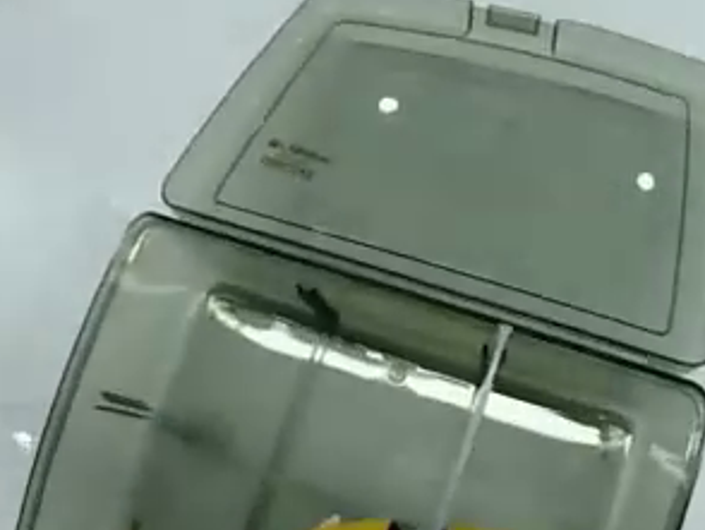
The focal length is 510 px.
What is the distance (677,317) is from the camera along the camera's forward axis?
0.363ft

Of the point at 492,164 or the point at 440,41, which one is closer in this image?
the point at 492,164

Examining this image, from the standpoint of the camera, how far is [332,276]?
133 millimetres

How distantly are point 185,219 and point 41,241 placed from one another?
0.123m

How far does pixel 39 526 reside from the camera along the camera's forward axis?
0.381 ft

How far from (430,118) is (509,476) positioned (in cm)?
11.4

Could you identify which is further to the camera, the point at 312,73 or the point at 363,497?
the point at 312,73

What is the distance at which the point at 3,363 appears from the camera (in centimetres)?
19.5

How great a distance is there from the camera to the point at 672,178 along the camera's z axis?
0.432 ft

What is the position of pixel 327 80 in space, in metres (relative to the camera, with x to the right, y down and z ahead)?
(-0.010, -0.066, 0.174)

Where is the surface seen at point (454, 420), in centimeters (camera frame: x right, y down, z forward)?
(3.0, 4.6, 14.4)

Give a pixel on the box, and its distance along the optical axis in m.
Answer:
[133,408], 0.155 m

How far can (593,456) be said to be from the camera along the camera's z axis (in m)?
0.129

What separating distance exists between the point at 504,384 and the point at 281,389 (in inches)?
2.77

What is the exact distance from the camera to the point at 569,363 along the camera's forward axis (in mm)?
117

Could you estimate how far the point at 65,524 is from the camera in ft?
0.412

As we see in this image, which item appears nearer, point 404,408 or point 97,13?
point 404,408

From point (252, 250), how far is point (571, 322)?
0.288 ft
